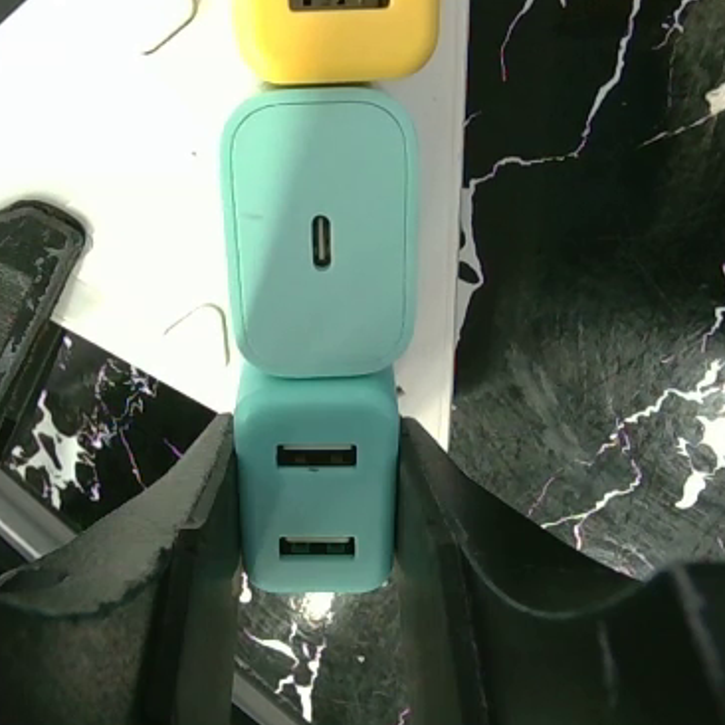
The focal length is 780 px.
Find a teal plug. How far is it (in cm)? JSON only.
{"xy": [321, 169], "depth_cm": 10.5}
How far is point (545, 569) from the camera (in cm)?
7.6
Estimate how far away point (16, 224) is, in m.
0.15
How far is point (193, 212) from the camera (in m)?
0.15
